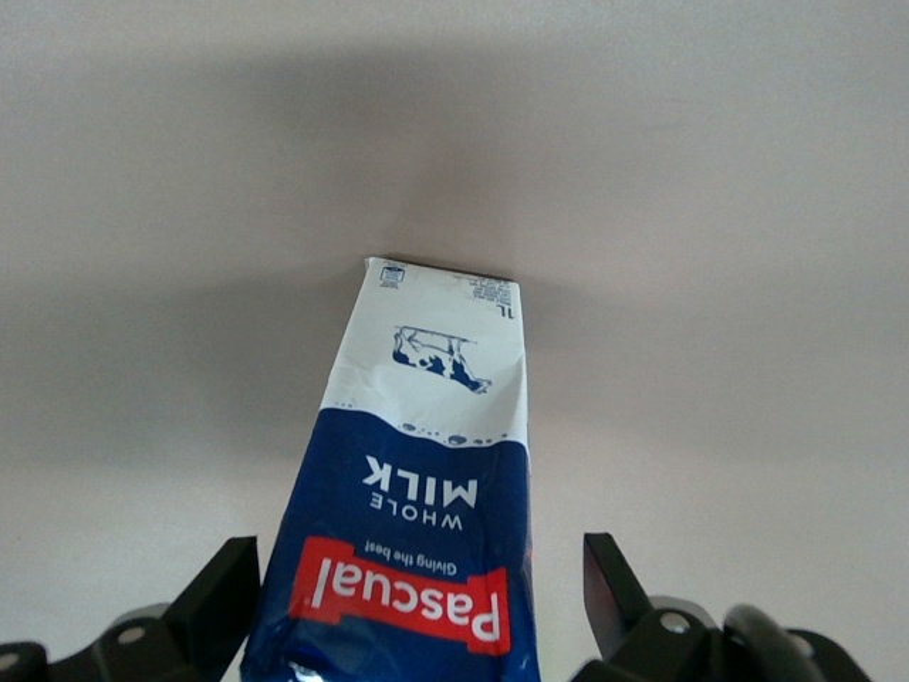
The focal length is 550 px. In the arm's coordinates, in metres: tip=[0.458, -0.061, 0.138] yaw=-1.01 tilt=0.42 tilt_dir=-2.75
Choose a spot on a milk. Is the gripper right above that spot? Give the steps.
Milk: at (426, 471)
Spot straight below the gripper: (455, 320)
Gap right in the picture ≈ 0.001 m
Gap up in the picture ≈ 0.023 m, ignoring height (the point only appears below the landing spot because of the viewpoint)
Picture right, in the arm's axes = (cos(yaw), sin(yaw)) = (cos(-1.01), sin(-1.01)) = (0.532, -0.847)
Picture up, in the arm's axes = (-sin(yaw), cos(yaw)) = (0.847, 0.532)
Move = gap right × picture right + gap up × picture up = 0.001 × (0.532, -0.847) + 0.023 × (0.847, 0.532) = (0.020, 0.011) m
Goal = tip + move = (0.458, -0.061) + (0.020, 0.011) = (0.478, -0.050) m
Length of the move = √(0.020² + 0.011²) = 0.023 m
Lined up (within 0.02 m)? 0.023 ≥ 0.02, so no
